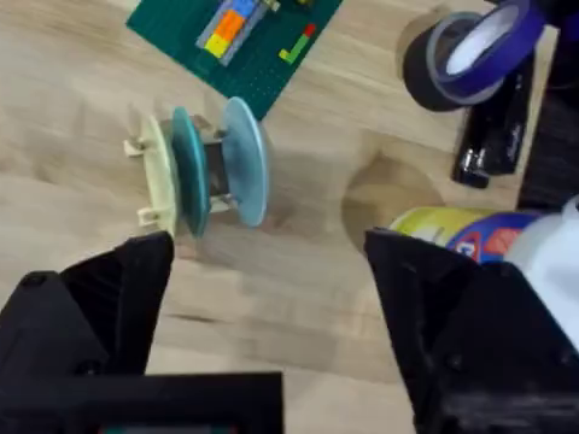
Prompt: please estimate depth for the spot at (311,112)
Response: Approx. 18.5 inches

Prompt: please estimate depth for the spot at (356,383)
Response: Approx. 19.8 inches

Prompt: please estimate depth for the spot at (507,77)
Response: Approx. 18.8 inches

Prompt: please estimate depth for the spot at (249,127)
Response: Approx. 13.9 inches

